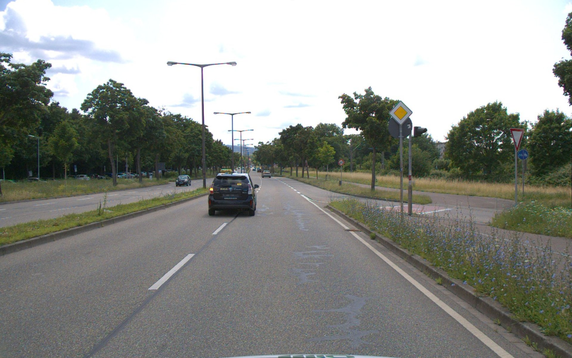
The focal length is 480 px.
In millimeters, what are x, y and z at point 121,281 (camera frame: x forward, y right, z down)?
(7058, -2477, 1468)

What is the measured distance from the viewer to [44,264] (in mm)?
8325

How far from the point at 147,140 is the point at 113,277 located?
63613mm

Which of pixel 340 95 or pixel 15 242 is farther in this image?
pixel 340 95

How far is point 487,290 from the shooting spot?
5865mm

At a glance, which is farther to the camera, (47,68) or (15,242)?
(47,68)

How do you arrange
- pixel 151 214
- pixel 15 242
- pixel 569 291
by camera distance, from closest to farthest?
pixel 569 291 → pixel 15 242 → pixel 151 214

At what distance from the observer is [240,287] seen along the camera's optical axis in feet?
22.1

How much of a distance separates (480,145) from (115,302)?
6675 cm

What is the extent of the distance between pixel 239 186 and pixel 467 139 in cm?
5688

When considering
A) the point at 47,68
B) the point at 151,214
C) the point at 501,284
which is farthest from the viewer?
the point at 47,68

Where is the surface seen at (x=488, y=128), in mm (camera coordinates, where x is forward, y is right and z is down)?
(66190, 27170, -6232)

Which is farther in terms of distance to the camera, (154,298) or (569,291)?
(154,298)

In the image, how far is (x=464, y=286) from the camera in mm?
6381

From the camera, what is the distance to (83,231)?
12537 millimetres

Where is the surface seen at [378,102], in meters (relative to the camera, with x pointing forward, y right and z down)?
(38.82, 7.11, -5.66)

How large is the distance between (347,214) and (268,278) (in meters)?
10.7

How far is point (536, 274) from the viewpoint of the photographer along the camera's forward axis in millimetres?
4601

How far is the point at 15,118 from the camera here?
33.0m

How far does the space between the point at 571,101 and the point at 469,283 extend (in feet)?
68.6

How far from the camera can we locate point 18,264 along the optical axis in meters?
8.22

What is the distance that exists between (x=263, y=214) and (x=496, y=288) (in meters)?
14.1

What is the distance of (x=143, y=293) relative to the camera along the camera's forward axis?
6.31m
